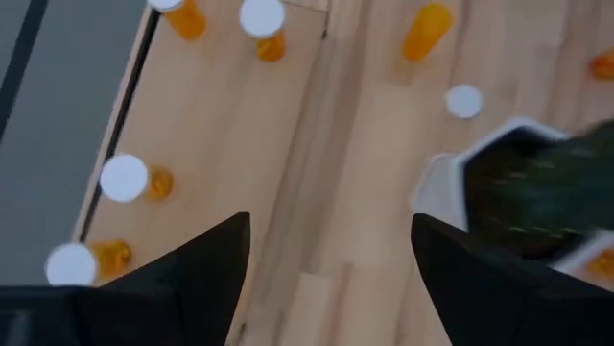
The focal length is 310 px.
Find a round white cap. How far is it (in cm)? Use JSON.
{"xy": [265, 14], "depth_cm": 30.1}
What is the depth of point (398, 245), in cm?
39.3
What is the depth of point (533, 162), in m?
0.222
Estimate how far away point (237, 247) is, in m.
0.088
